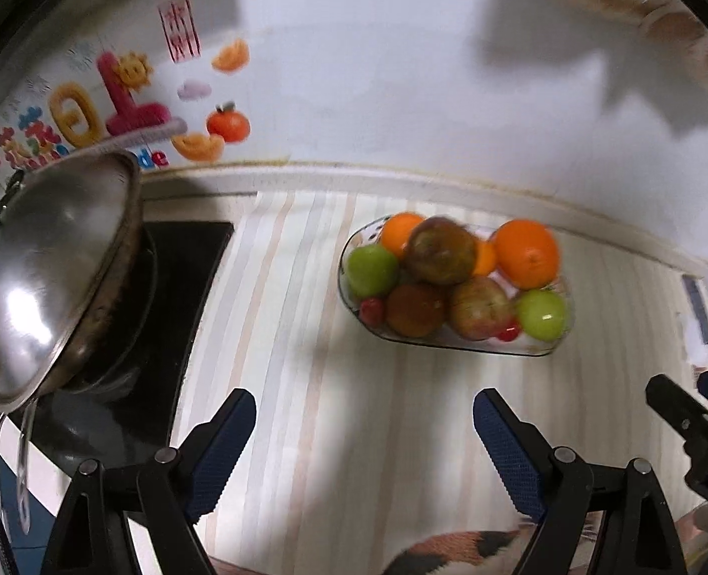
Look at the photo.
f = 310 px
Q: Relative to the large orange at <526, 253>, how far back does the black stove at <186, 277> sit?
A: Behind the large orange at <526, 253>, at a greater camera distance, sits the black stove at <186, 277>, by 2.7 in.
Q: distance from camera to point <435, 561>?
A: The camera is separated from point <435, 561> by 8.0 in.
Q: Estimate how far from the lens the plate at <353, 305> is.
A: The plate at <353, 305> appears at a camera distance of 12.0 in.
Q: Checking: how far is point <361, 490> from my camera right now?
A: In camera coordinates, point <361, 490> has a depth of 9.6 in.
